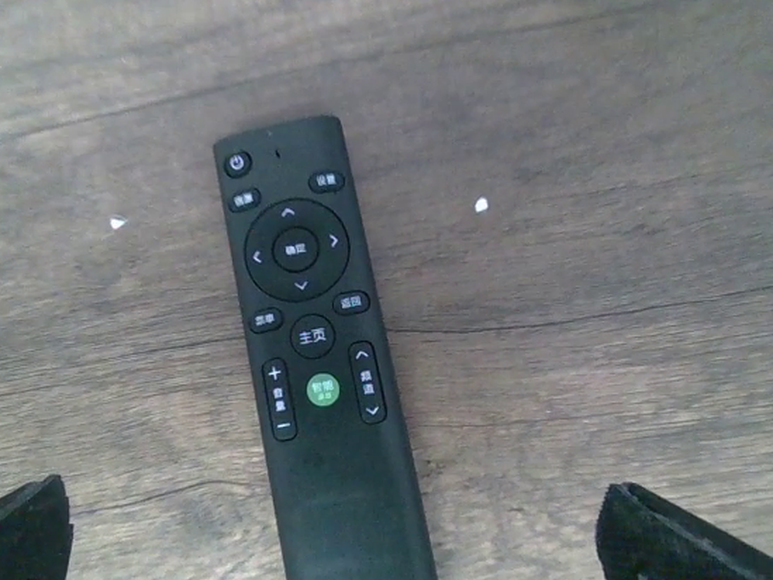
Aligning the claw with the remote control at (359, 566) in the gripper's frame takes 4mm to the right and 46mm down.
In the gripper's forward direction, the gap from the tips to the remote control at (359, 566) measures 29mm.
